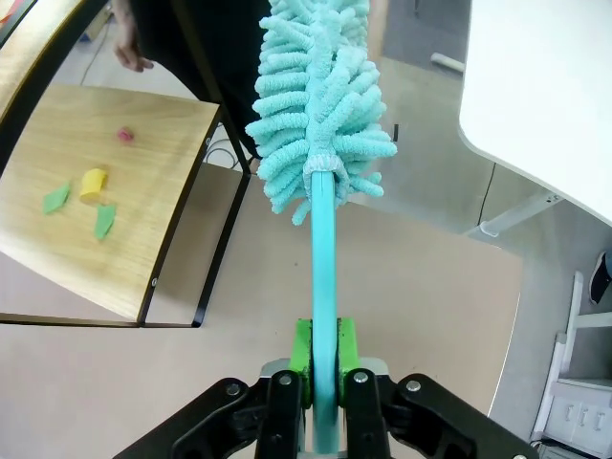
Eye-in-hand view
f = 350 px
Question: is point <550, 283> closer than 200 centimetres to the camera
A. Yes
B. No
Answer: A. Yes

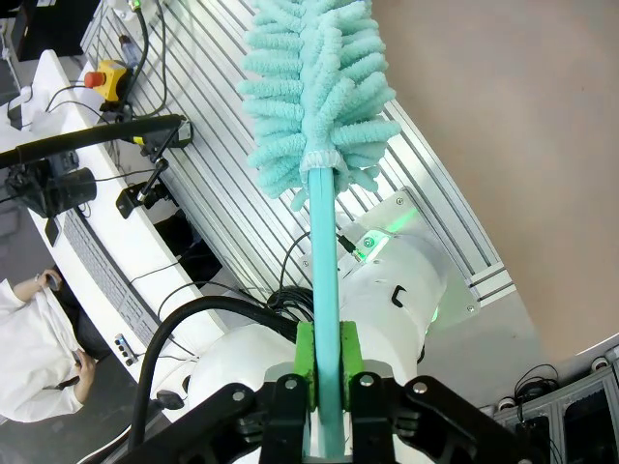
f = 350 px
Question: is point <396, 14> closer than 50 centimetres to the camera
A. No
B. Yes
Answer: B. Yes

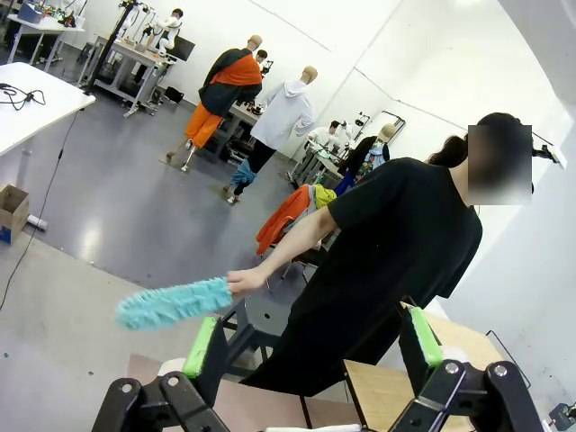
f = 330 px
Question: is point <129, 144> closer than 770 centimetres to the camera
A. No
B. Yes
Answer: B. Yes

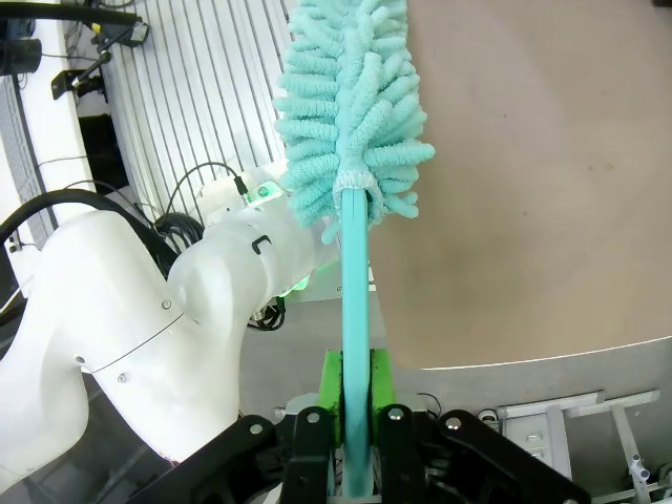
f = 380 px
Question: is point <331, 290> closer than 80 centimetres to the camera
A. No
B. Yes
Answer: B. Yes

